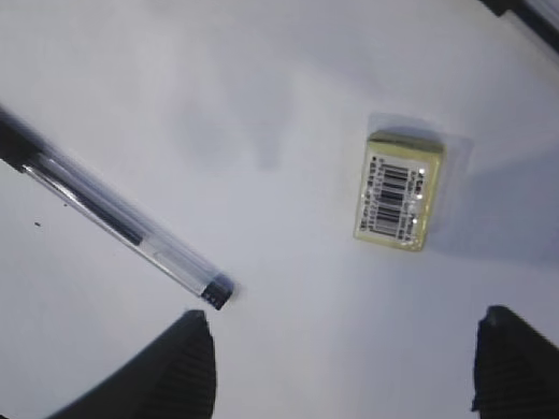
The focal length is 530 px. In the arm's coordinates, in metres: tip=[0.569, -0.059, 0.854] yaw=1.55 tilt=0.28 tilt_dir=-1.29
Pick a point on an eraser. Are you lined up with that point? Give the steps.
Eraser: pixel (396, 196)
Going straight down, the gripper lands at: (378, 227)
Gap right in the picture ≈ 0.005 m
Gap up in the picture ≈ 0.010 m
Picture right, in the arm's axes = (cos(yaw), sin(yaw)) = (cos(1.55), sin(1.55)) = (0.021, 1.000)
Picture up, in the arm's axes = (-sin(yaw), cos(yaw)) = (-1.000, 0.021)
Move = gap right * picture right + gap up * picture up = 0.005 * (0.021, 1.000) + 0.010 * (-1.000, 0.021) = (-0.010, 0.005) m
Goal = tip + move = (0.569, -0.059) + (-0.010, 0.005) = (0.559, -0.054) m
Length of the move = sqrt((-0.010)^2 + 0.005^2) = 0.011 m
Lined up (within 0.02 m)? 0.011 < 0.02, so yes
